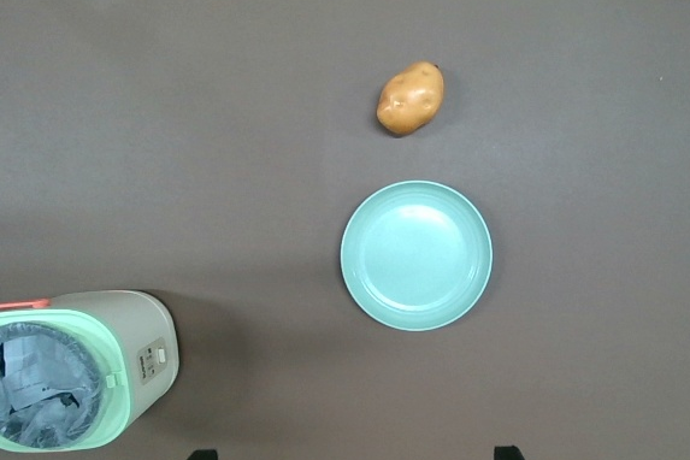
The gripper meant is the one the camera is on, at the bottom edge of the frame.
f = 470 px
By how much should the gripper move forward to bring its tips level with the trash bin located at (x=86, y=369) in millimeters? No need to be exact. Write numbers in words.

three hundred ten millimetres

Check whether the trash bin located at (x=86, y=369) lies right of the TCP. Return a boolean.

false

